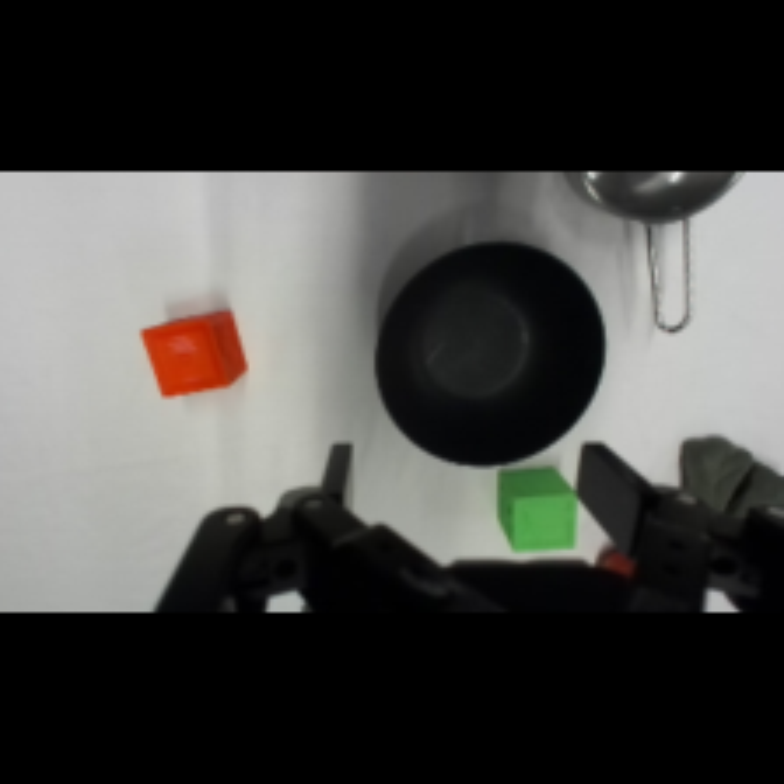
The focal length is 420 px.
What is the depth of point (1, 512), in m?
0.423
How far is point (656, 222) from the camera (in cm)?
30.0
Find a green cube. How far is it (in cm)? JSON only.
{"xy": [537, 509], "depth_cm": 37.4}
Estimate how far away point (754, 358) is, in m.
0.389
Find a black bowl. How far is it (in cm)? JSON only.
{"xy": [491, 355], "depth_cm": 38.0}
